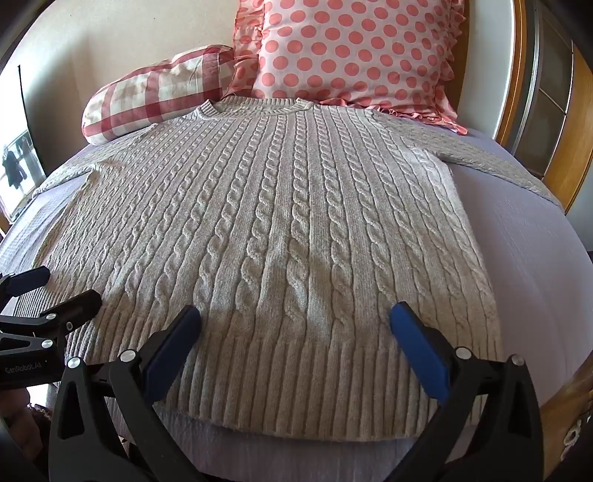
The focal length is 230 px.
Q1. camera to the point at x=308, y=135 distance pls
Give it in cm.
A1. 27

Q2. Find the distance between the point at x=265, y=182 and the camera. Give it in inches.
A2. 8

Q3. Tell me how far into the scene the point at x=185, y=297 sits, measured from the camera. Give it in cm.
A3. 12

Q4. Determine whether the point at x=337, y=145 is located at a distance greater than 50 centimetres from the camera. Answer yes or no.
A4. No.

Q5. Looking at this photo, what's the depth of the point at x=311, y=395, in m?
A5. 0.09

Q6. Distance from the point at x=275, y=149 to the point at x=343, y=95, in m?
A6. 0.27

